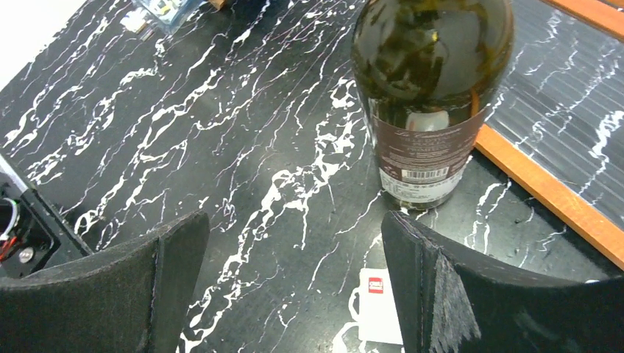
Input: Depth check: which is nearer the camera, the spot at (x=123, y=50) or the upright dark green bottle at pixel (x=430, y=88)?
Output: The upright dark green bottle at pixel (x=430, y=88)
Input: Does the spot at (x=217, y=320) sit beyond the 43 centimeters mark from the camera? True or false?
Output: False
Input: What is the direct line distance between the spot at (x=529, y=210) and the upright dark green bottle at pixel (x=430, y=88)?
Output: Approx. 20.6 centimeters
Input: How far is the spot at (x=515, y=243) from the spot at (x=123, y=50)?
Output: Approx. 60.1 centimeters
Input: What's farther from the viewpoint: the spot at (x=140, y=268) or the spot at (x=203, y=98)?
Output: The spot at (x=203, y=98)
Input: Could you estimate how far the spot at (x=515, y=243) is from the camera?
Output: Approx. 27.1 centimeters
